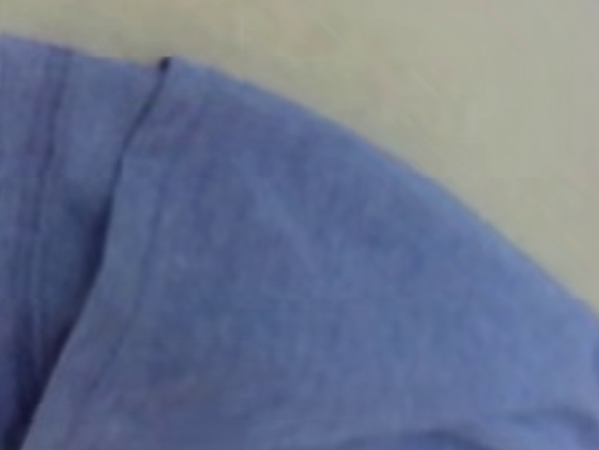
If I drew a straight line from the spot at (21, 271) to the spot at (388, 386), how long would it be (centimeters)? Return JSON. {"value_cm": 15}
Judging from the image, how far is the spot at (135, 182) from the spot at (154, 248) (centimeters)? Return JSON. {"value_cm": 2}
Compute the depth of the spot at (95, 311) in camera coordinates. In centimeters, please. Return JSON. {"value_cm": 17}
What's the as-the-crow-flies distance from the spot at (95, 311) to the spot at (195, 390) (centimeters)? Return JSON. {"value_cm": 4}
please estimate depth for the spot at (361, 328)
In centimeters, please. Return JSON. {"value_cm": 24}
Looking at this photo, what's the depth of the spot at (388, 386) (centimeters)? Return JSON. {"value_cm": 25}
